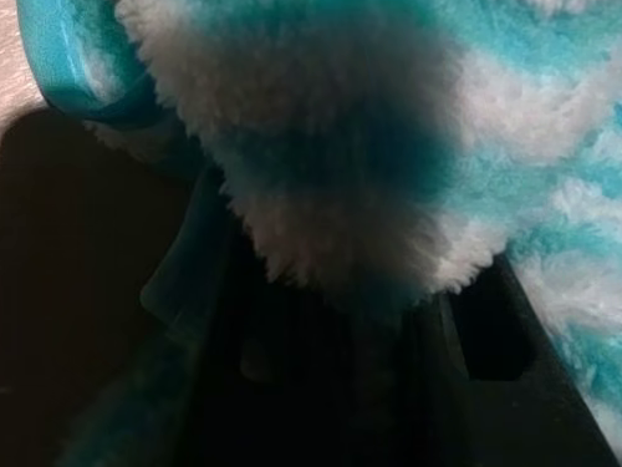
Operator: Find the distance between the surface at x=127, y=308 and the camera. Use millimeters. Return JSON.
Robot: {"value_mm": 122}
Operator: How far is the surface at x=40, y=412 from where the picture was taken, in millimeters? Return JSON.
Robot: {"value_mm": 122}
Operator: please estimate depth for the surface at x=127, y=279
Use millimeters. Return JSON.
Robot: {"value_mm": 121}
Operator: I want to know how far the surface at x=116, y=345 is from the camera. Use millimeters. Return JSON.
Robot: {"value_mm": 122}
Operator: Need depth of the surface at x=127, y=338 from the camera. Use millimeters. Return JSON.
Robot: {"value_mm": 122}
